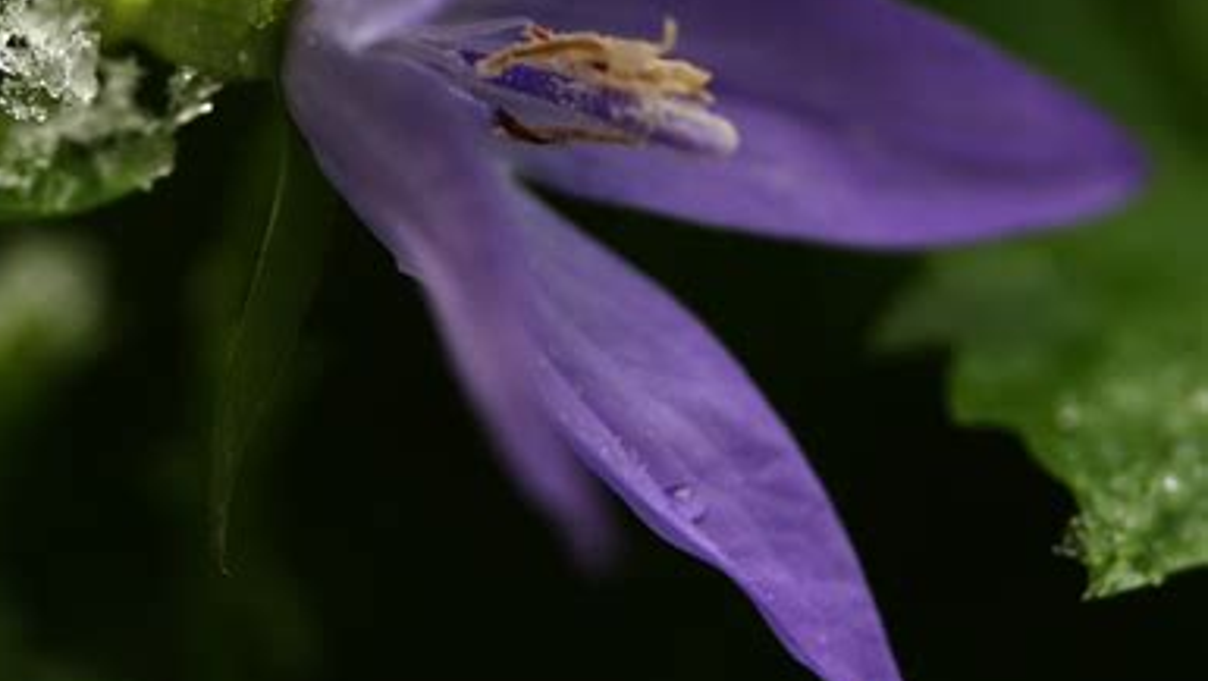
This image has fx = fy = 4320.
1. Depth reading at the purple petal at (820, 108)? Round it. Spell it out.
Ten centimetres.
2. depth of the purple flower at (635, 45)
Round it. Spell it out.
Nine centimetres.
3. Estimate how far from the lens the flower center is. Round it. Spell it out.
Nine centimetres.
